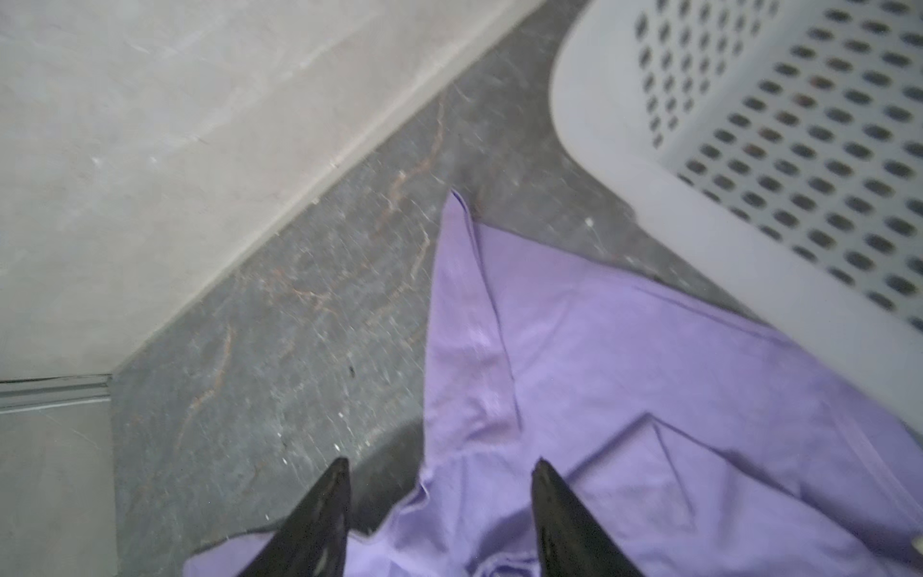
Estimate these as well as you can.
<question>If only the left half of the picture were kept, would the part of the lavender cloth at <732, 461> be cropped out?
(a) no (b) yes</question>
<answer>(b)</answer>
<question>Which image direction, right or left, takes a centred tool away from the lavender cloth at <732, 461>?
(a) left (b) right</question>
<answer>(a)</answer>
